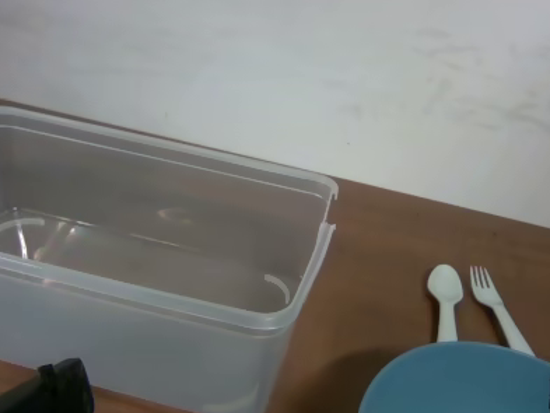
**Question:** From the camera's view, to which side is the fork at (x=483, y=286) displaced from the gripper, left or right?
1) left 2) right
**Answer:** 2)

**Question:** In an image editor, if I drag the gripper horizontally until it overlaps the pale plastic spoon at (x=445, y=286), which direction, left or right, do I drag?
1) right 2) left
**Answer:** 1)

